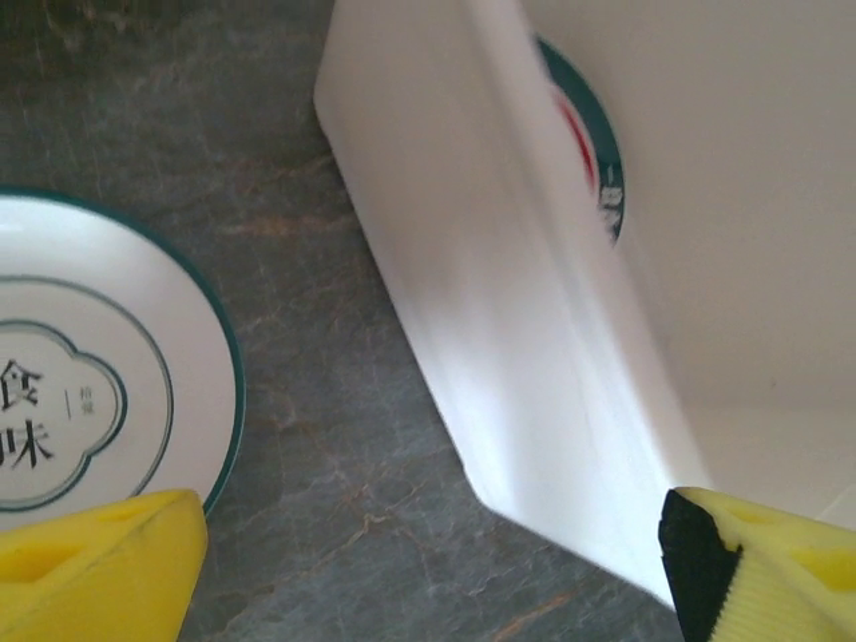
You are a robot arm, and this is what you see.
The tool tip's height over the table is 0.186m.
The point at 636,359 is 0.175m above the table.
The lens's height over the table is 0.276m.
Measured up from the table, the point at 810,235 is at 0.103m.
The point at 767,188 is 0.091m above the table.
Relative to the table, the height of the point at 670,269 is 0.019m.
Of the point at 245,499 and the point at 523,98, the point at 245,499 is lower.
